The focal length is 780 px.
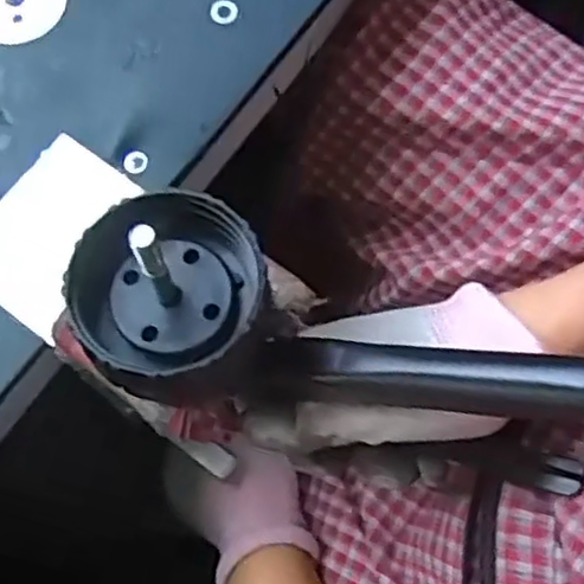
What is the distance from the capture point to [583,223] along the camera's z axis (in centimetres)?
39.0

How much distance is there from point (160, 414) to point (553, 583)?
176mm

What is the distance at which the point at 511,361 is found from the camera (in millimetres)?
251

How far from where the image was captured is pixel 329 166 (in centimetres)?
43.8

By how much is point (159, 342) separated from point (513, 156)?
0.236 metres

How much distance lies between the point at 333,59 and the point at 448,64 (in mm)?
58

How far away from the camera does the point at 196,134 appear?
33.5 cm

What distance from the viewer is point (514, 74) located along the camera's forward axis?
418mm

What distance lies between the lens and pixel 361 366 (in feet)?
0.896

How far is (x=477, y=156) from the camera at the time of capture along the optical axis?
1.368 ft

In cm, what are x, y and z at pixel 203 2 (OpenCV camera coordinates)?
(-4.1, -13.0, 35.7)

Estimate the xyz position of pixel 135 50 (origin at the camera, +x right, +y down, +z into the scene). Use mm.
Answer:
(-70, -107, 346)

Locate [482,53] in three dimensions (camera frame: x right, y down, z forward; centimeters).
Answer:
(9.6, -12.1, 42.0)

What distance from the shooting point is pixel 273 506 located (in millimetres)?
410

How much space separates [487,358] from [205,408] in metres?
0.095

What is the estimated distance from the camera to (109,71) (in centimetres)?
34.4

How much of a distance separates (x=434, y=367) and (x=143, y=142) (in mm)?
159
